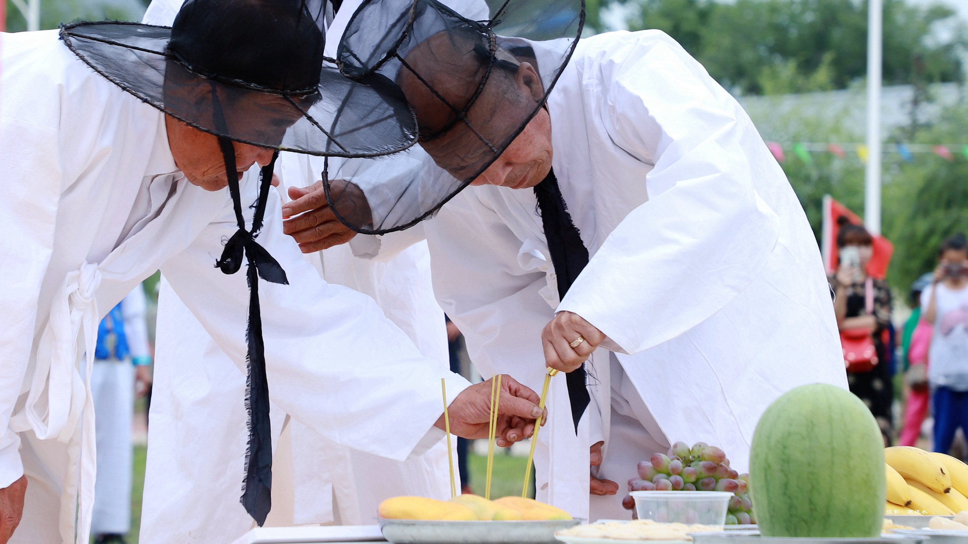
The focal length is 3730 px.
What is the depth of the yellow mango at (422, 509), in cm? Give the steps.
Edges: (378, 508), (470, 509)
Real size ≈ 15.3 cm
Apparent size = sqrt((470 - 378)^2 + (509 - 508)^2) = 92 px
Depth = focal length * real size / apparent size = 3730 * 15.3 / 92 = 620.3 cm
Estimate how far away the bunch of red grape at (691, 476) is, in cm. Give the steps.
Edges: (628, 480), (755, 522)
Real size ≈ 23.2 cm
Apparent size = sqrt((755 - 628)^2 + (522 - 480)^2) = 134 px
Depth = focal length * real size / apparent size = 3730 * 23.2 / 134 = 645.8 cm
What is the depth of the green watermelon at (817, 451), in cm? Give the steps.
Edges: (820, 383), (820, 537)
Real size ≈ 24.4 cm
Apparent size = 537 - 383 = 154 px
Depth = focal length * real size / apparent size = 3730 * 24.4 / 154 = 591.0 cm
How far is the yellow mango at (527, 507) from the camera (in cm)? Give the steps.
Edges: (492, 500), (572, 518)
Real size ≈ 13.5 cm
Apparent size = sqrt((572 - 492)^2 + (518 - 500)^2) = 82 px
Depth = focal length * real size / apparent size = 3730 * 13.5 / 82 = 614.1 cm
